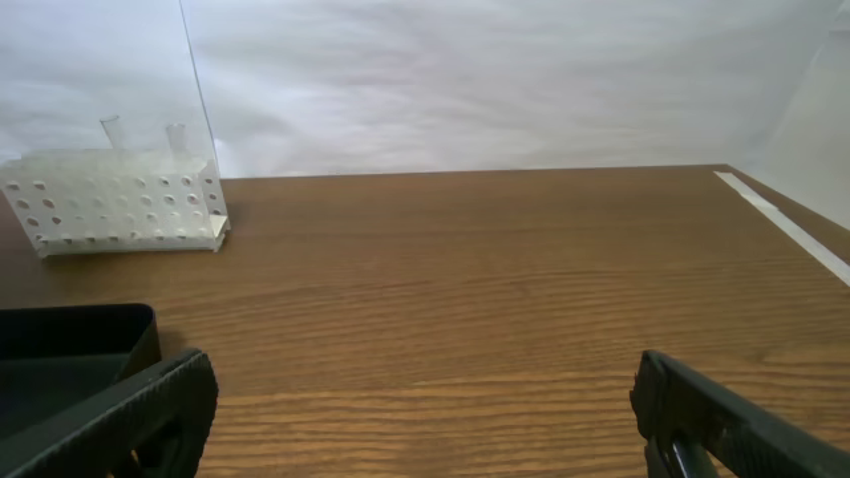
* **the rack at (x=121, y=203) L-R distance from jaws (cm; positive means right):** -31.8
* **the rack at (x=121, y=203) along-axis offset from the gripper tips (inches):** 11.3
